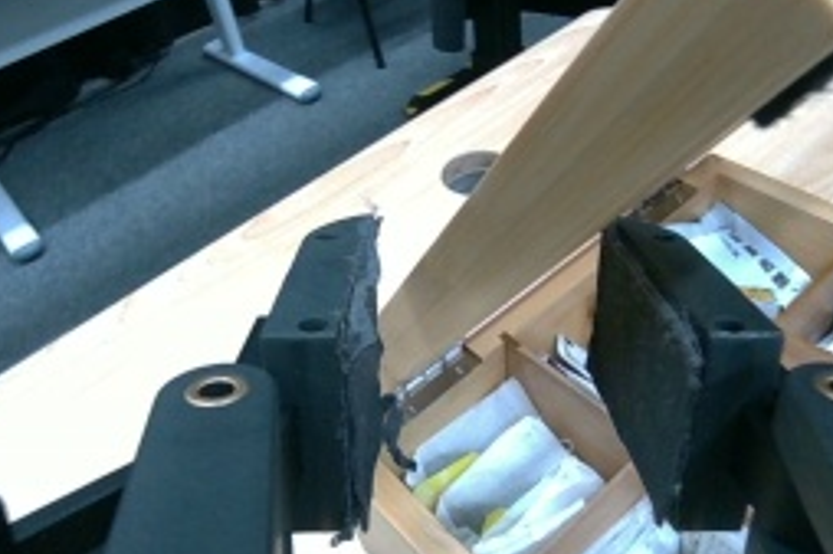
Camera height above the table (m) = 0.279
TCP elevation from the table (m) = 0.198
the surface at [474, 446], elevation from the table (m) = 0.048
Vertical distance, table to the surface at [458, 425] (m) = 0.054
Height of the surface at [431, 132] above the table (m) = 0.000
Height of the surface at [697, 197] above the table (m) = 0.069
